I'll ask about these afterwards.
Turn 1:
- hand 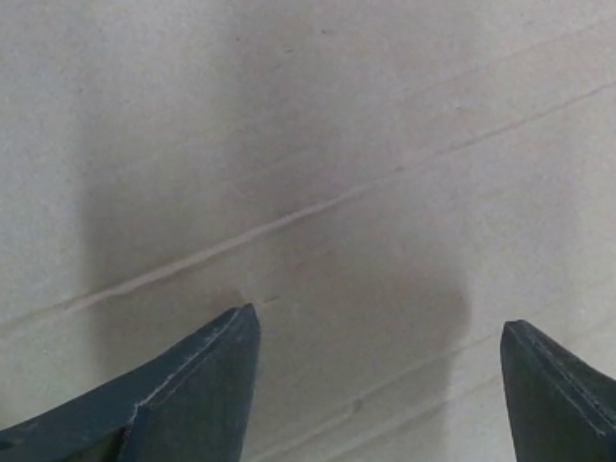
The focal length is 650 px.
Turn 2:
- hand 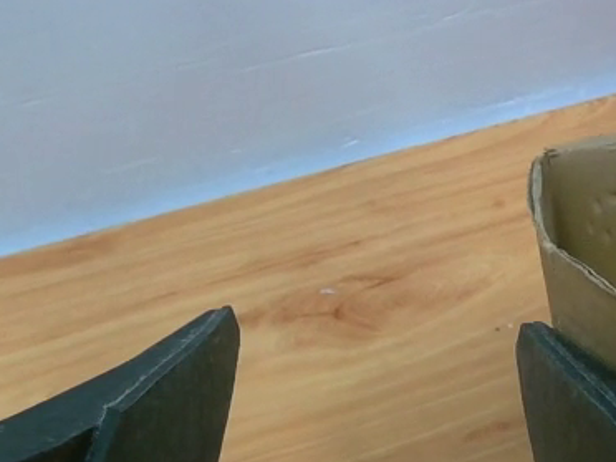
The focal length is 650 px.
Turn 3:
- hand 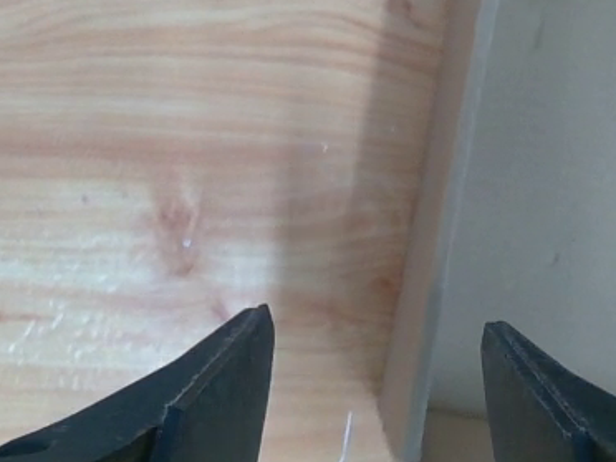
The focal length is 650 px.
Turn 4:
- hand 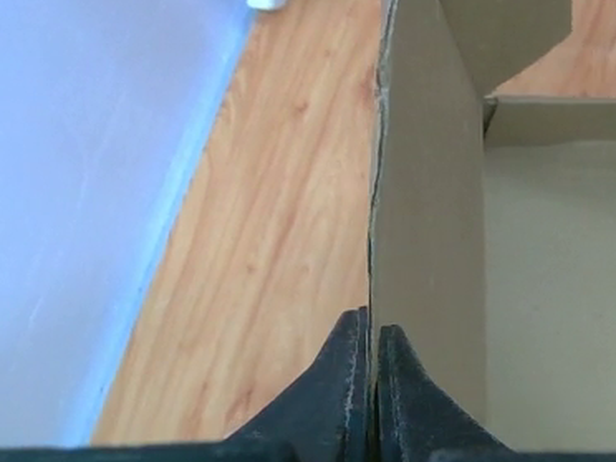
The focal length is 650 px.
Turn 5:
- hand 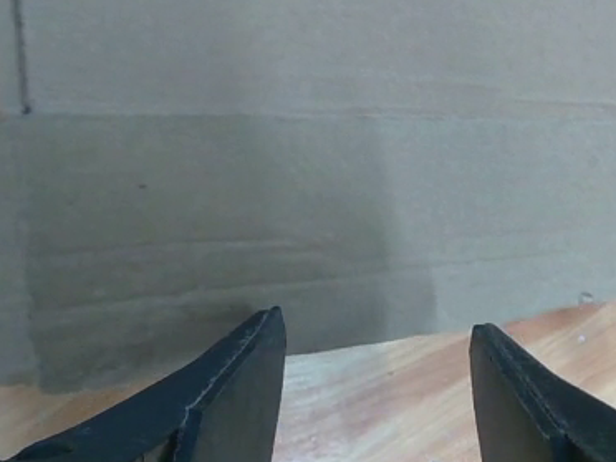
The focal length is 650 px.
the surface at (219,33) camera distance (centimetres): 20.4
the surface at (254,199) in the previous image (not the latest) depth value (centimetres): 58.3
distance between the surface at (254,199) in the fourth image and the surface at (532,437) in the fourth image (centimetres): 31.8
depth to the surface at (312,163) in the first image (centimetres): 15.3
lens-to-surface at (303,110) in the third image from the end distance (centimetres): 23.3
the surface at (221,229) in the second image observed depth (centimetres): 47.5
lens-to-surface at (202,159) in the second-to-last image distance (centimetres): 62.2
